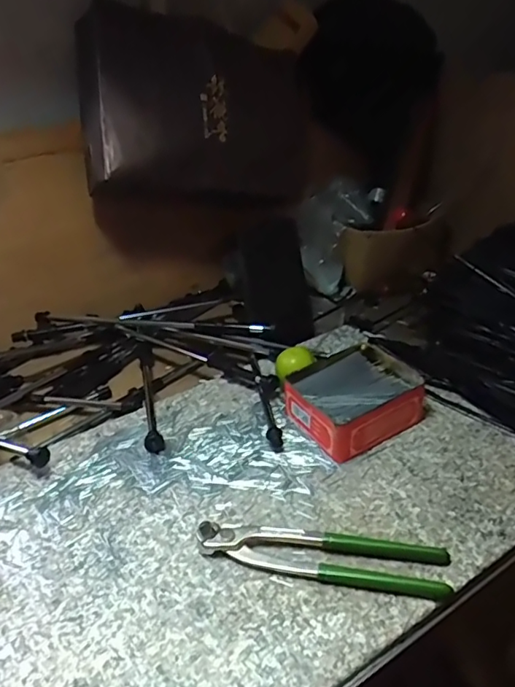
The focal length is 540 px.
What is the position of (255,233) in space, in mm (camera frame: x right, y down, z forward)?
(-2, -147, 715)

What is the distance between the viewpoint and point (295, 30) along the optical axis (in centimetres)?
79.6

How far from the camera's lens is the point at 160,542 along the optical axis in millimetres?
462

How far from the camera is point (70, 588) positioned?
43.0 centimetres

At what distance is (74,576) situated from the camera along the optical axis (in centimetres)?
43.9

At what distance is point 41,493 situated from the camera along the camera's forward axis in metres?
0.520

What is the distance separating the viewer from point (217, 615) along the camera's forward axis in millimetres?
403

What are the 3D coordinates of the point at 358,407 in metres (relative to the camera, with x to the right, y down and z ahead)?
(0.105, 0.066, 0.555)

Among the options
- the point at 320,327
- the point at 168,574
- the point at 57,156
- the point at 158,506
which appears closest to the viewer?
the point at 168,574

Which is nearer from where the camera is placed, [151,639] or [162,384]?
[151,639]

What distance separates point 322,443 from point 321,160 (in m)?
0.528

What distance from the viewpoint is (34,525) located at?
48.7 centimetres

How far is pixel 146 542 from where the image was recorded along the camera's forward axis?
0.463m

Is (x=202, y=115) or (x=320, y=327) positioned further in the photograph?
(x=320, y=327)

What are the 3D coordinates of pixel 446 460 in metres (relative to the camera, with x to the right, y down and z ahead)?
(0.186, 0.115, 0.527)

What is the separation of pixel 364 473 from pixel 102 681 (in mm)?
281

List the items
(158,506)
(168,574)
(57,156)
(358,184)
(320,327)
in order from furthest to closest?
(358,184) → (320,327) → (57,156) → (158,506) → (168,574)

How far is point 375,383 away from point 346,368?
0.133 feet

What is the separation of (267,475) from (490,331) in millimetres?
347

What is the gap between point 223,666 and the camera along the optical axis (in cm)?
37.2

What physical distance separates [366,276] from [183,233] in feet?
0.984

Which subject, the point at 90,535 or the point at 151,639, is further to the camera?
the point at 90,535

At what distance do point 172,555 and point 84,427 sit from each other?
243 mm
